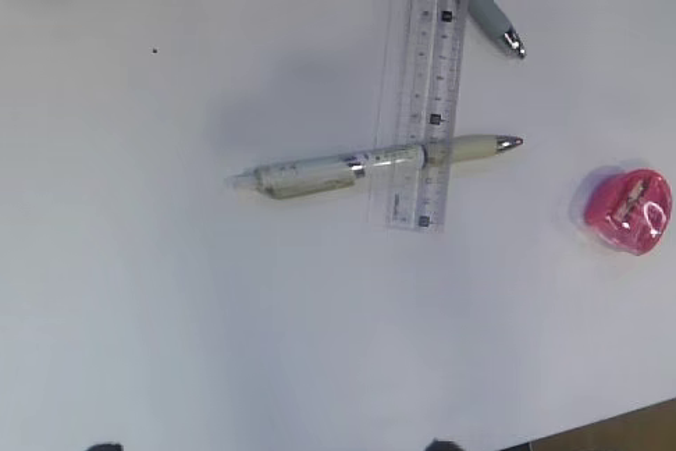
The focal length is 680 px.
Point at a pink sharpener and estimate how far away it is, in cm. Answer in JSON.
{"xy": [629, 209], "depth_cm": 35.2}
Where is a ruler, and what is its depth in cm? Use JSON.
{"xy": [427, 112], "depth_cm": 34.4}
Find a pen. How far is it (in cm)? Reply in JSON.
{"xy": [372, 163], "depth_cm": 33.7}
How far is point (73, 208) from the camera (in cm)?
31.7
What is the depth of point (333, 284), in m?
0.340
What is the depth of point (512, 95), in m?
0.353
